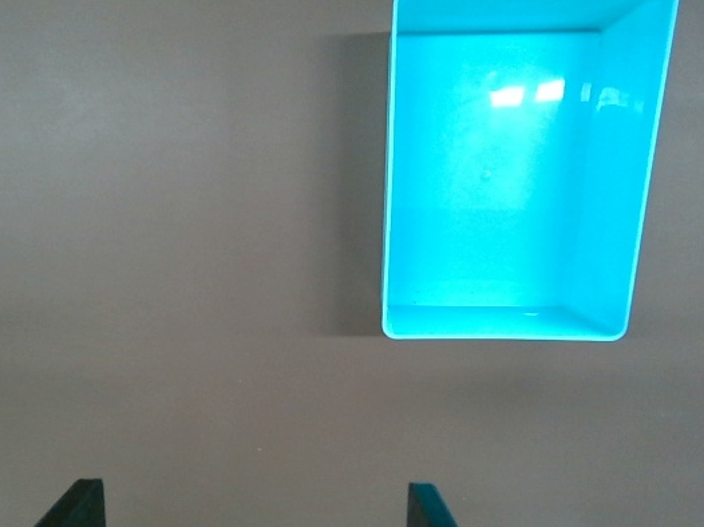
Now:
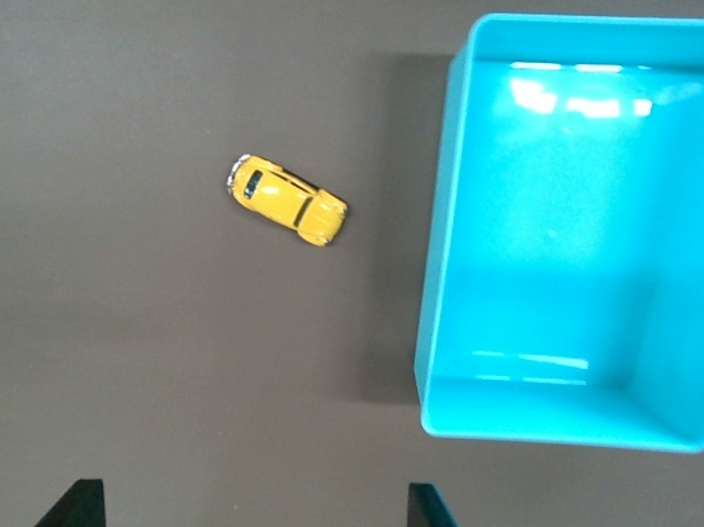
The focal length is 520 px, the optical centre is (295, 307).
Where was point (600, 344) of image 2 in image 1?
[540, 265]
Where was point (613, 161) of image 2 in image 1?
[530, 109]
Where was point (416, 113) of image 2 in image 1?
[365, 83]
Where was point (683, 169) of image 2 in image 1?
[587, 111]
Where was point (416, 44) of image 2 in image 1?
[359, 27]
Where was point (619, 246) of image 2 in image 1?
[545, 181]
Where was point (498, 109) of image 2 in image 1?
[431, 74]
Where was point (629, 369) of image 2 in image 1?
[566, 285]
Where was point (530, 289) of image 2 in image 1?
[476, 224]
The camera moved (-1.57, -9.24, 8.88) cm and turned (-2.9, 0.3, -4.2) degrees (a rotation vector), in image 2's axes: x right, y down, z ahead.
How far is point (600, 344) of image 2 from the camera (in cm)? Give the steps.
Match in image 1: (540, 265)
Lens distortion: small
With the camera's turn undone = (540, 265) rotated by (2.9, -0.3, 4.2) degrees = (541, 257)
Disparity in y = 257 − 344 = -87 px
Pixels from centre = 257 − 307 = -50 px
Depth = (focal length × move down − pixels from centre × move ahead) ÷ disparity = (520 × (-9.24) − (-50) × 8.88) ÷ (-87) = (-4804.8 − (-444)) ÷ (-87) = -4360.8 ÷ (-87) = 50.1 cm
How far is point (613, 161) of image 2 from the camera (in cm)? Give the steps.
Match in image 1: (530, 109)
Lens distortion: small
With the camera's turn undone = (530, 109) rotated by (2.9, -0.3, 4.2) degrees = (546, 97)
Disparity in x = 546 − 613 = -67 px
Pixels from centre = 546 − 295 = 251 px
Depth = (focal length × move right − pixels from centre × move ahead) ÷ disparity = (520 × (-1.57) − 251 × 8.88) ÷ (-67) = (-816.4 − 2228.88) ÷ (-67) = -3045.28 ÷ (-67) = 45.5 cm
